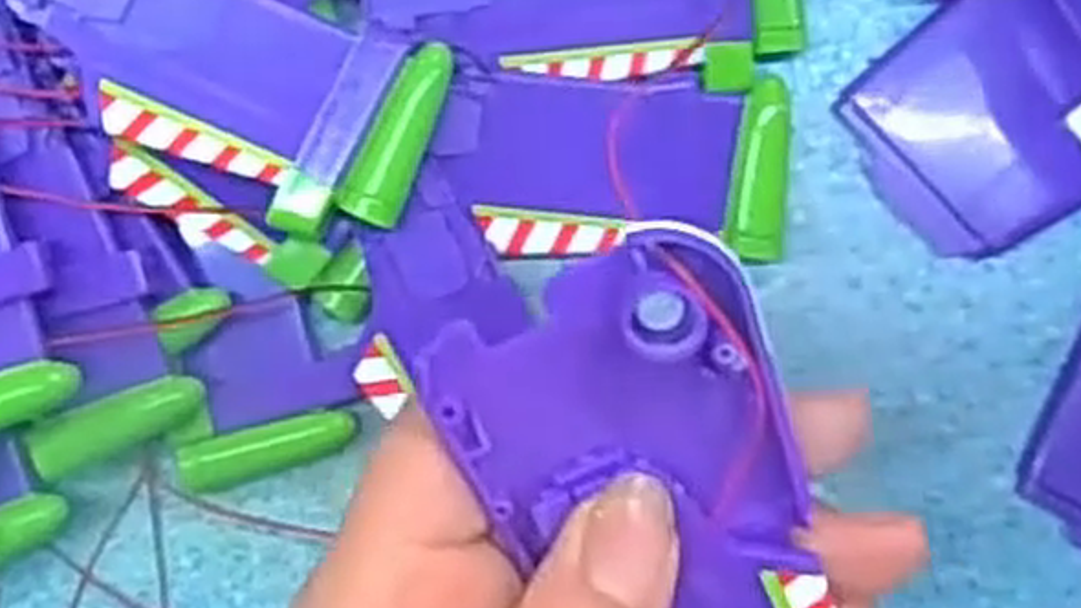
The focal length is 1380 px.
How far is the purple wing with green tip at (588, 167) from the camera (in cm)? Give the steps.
Edge pixels: (429, 173), (789, 180)
Real span ~ 7.6 cm
Apparent span = sqrt((789 - 429)**2 + (180 - 173)**2) = 360 px
Distance from the camera = focal length * real span / apparent span = 1380 * 7.6 / 360 = 29.1 cm
